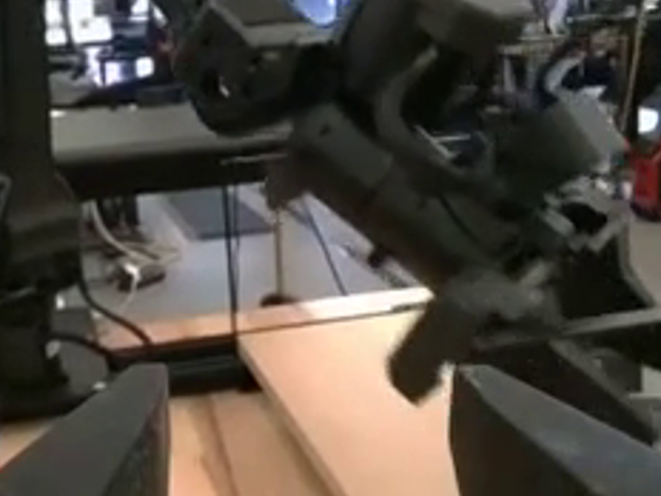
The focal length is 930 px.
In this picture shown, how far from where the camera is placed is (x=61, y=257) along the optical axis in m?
0.668

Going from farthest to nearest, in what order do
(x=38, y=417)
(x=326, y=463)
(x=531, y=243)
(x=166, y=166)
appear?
1. (x=166, y=166)
2. (x=38, y=417)
3. (x=326, y=463)
4. (x=531, y=243)

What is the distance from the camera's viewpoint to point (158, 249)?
3.656m

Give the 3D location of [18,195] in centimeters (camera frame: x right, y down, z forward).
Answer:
(-21.7, -3.6, 62.1)

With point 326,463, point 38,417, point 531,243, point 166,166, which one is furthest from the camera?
point 166,166

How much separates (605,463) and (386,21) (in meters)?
0.345

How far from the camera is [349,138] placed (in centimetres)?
43.5

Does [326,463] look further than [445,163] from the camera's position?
Yes

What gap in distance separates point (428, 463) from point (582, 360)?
0.152 metres

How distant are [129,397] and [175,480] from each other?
0.511m

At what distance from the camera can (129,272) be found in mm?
3485

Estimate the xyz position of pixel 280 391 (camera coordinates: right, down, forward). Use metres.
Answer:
(-0.034, 0.094, 0.601)

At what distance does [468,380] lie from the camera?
10.4cm

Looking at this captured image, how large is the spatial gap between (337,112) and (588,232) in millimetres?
129

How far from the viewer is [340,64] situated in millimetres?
430

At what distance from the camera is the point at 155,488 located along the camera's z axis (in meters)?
0.091

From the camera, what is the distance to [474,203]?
418 millimetres

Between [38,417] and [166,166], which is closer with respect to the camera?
[38,417]

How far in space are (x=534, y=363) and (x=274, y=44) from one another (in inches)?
7.42

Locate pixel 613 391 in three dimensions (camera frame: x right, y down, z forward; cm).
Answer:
(11.1, 5.7, 37.8)

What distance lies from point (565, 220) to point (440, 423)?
177 millimetres

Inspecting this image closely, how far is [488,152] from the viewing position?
418 millimetres

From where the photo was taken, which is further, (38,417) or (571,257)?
(38,417)
